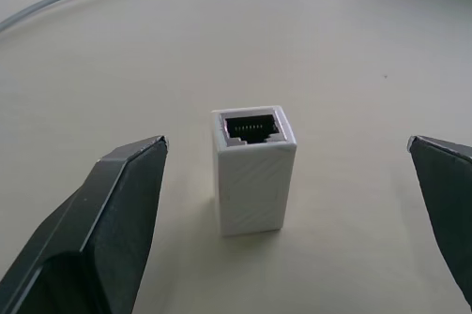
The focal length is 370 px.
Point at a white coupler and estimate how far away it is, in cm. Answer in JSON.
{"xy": [252, 171], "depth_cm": 10.3}
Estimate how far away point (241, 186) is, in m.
0.10
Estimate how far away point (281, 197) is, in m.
0.11
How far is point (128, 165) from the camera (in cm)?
7.7
